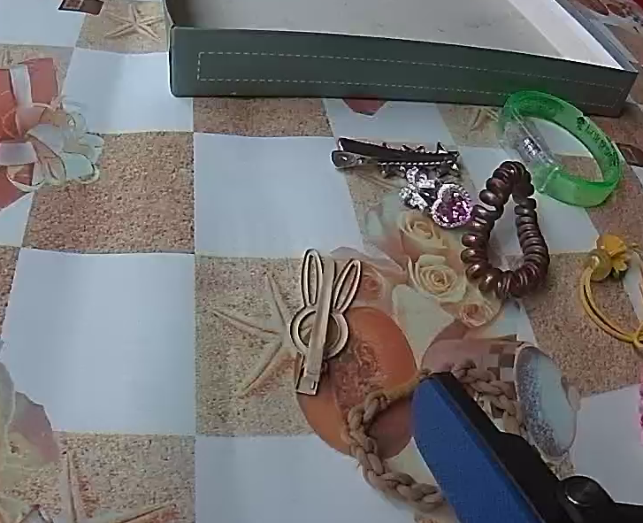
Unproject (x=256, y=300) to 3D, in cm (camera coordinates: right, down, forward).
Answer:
(-2.1, 1.3, 18.3)

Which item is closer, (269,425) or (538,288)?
(269,425)

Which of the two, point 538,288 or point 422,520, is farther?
point 538,288

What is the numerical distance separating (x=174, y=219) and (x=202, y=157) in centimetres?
3.6

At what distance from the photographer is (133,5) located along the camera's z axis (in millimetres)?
286

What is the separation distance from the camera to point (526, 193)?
22.5 cm

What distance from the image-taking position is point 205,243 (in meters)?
0.19

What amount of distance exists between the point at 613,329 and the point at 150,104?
0.747ft

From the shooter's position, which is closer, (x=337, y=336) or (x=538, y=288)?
(x=337, y=336)

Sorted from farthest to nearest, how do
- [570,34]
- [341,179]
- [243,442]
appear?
1. [570,34]
2. [341,179]
3. [243,442]

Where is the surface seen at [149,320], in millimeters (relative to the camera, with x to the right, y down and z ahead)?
(-54, 19, 168)

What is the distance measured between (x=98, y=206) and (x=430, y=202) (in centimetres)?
13.4

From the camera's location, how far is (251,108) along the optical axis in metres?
0.24

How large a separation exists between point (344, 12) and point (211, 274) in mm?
213

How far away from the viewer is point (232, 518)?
0.14 meters

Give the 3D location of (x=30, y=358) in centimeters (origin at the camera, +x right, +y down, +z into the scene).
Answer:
(-8.7, 3.2, 14.8)

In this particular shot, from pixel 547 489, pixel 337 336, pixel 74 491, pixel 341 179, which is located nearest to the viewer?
pixel 547 489

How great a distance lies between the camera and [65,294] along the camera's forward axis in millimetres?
165

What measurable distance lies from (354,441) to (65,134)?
16.8 cm

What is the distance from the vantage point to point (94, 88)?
230 millimetres

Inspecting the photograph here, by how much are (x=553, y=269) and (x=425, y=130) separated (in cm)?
9.2

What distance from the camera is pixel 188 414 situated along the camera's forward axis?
15.3cm

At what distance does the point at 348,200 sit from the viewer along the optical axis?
220 mm
